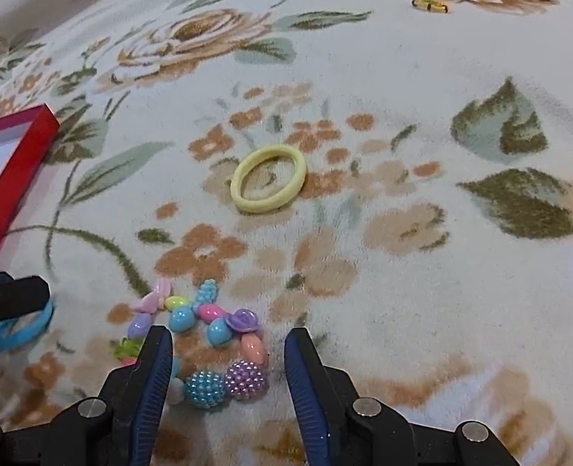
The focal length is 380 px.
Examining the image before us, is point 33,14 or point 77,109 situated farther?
point 33,14

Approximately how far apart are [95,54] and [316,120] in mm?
285

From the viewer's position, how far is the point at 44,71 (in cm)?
35.5

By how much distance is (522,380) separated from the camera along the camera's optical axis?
0.096 meters

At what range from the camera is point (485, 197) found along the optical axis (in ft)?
0.468

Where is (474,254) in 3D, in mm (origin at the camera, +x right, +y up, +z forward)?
(71, -8, 129)

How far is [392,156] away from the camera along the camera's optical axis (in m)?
0.168

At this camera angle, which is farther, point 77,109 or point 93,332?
point 77,109

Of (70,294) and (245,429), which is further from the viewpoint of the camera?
(70,294)

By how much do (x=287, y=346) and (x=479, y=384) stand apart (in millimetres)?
64

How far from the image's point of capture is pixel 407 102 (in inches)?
7.32

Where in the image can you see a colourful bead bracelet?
(202,346)

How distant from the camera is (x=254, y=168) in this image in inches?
7.29

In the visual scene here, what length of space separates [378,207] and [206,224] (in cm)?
7.9

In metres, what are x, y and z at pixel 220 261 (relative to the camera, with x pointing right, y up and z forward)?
(-0.028, -0.012, 0.159)

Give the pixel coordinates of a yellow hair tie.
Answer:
[268,178]

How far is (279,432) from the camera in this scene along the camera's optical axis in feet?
0.346

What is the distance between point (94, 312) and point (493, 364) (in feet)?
0.540

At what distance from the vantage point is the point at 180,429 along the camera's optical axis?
111 mm
